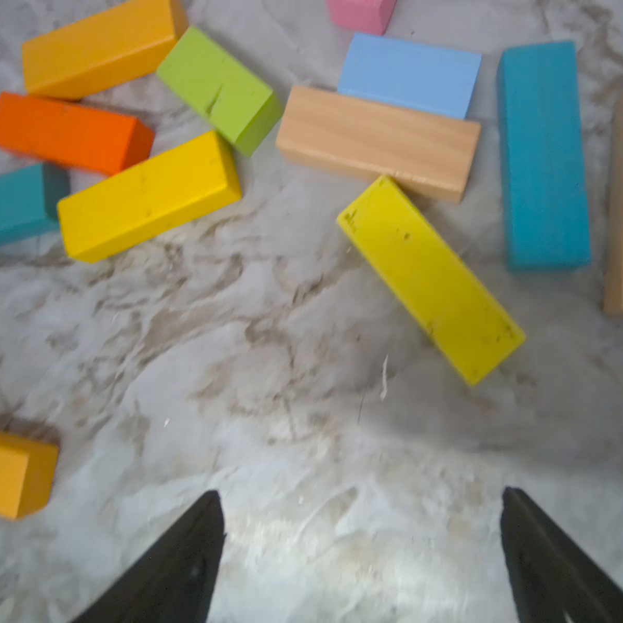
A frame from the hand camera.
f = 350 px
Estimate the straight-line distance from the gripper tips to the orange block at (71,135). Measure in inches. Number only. 8.7
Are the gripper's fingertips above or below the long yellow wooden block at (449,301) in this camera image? below
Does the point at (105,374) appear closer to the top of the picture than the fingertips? yes
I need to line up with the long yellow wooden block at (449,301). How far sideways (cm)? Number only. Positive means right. 3.4
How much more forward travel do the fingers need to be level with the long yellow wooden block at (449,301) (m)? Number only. 0.068
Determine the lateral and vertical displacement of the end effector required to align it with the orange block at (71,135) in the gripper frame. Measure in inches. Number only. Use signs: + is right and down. [-6.1, -3.3]
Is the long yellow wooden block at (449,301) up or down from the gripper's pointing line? up
